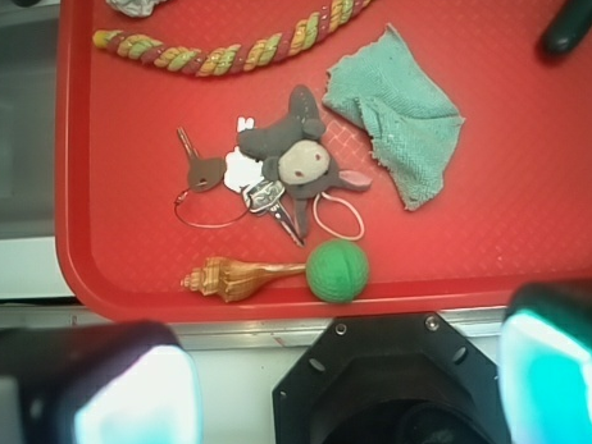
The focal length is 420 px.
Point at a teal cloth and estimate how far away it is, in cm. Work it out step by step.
Pixel: (399, 120)
Endpoints: (350, 55), (444, 173)
Span in the image = √((444 − 350)² + (173 − 55)²) = 151 px
True span ≈ 10.6 cm
Depth = focal length × true span / span in the image = 420 × 10.6 / 151 = 29.5 cm
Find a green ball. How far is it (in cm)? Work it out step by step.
Pixel: (338, 271)
Endpoints: (337, 239), (337, 302)
Span in the image = 302 − 239 = 63 px
True span ≈ 4.0 cm
Depth = focal length × true span / span in the image = 420 × 4.0 / 63 = 26.7 cm
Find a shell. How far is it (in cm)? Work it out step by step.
Pixel: (227, 279)
Endpoints: (241, 300), (244, 261)
Span in the image = √((244 − 241)² + (300 − 261)²) = 39 px
True span ≈ 2.5 cm
Depth = focal length × true span / span in the image = 420 × 2.5 / 39 = 26.9 cm
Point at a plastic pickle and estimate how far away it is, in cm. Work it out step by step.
Pixel: (574, 17)
Endpoints: (560, 8), (591, 29)
Span in the image = √((591 − 560)² + (29 − 8)²) = 37 px
True span ≈ 2.7 cm
Depth = focal length × true span / span in the image = 420 × 2.7 / 37 = 30.6 cm
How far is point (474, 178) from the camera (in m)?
0.299
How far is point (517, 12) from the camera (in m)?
0.312
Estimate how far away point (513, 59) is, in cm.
30.8
